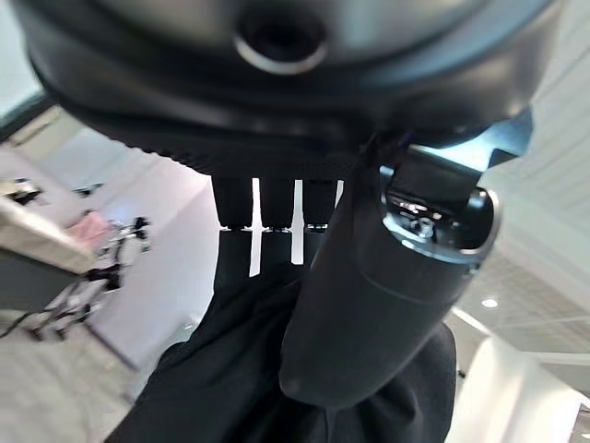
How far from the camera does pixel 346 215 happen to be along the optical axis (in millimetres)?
63

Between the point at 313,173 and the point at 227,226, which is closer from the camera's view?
the point at 313,173

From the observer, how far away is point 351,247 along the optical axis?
0.203 feet

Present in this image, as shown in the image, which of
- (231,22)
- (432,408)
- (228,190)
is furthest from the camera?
(228,190)

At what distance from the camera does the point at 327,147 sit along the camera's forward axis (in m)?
0.065

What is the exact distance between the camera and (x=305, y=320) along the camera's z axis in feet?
0.242

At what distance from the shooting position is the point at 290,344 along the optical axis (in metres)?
0.078

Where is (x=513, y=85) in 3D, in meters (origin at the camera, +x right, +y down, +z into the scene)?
(0.037, -0.026, 0.050)

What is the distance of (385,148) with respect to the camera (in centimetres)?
6.0

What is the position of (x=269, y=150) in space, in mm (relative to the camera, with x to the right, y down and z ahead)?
(-9, -20, 68)

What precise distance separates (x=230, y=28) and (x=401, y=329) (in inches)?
2.61

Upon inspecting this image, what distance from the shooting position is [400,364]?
7.0 centimetres

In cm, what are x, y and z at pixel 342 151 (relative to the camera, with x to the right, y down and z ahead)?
(0.8, -1.9, 6.8)

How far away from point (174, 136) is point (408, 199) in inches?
2.09

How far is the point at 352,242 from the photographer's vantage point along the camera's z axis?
0.202 ft

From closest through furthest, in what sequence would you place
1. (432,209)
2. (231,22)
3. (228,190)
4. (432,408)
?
1. (231,22)
2. (432,209)
3. (432,408)
4. (228,190)

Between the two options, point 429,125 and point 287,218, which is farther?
point 287,218

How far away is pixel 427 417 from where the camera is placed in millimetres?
92

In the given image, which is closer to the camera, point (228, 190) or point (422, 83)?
point (422, 83)

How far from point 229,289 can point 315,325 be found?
0.198ft

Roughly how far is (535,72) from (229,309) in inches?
4.21

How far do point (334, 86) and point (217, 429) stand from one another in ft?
0.316
